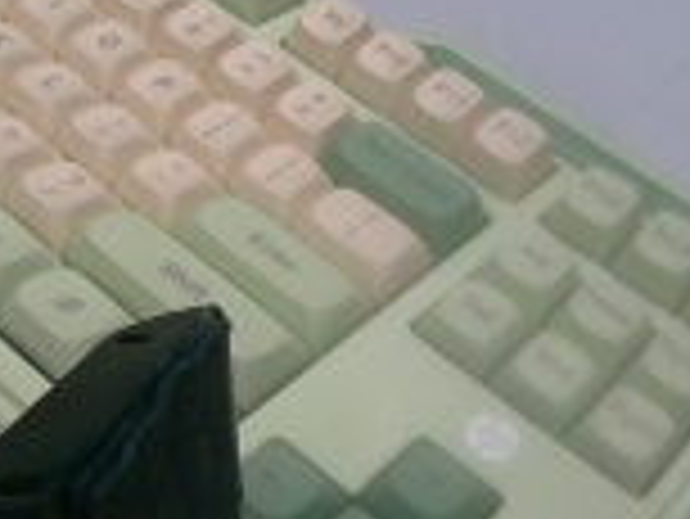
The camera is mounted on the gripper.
In this photo, of pixel (502,142) and pixel (633,47), the one closer to the camera is pixel (502,142).
From the viewpoint of this photo, pixel (435,146) is 24 centimetres away.
Pixel (534,78) sits 32 centimetres from the camera.
The image puts pixel (277,453) at a depth of 17 centimetres.
The camera is separated from pixel (227,24) by 25 centimetres.
The z-distance from the camera to pixel (245,151) is 23 centimetres.
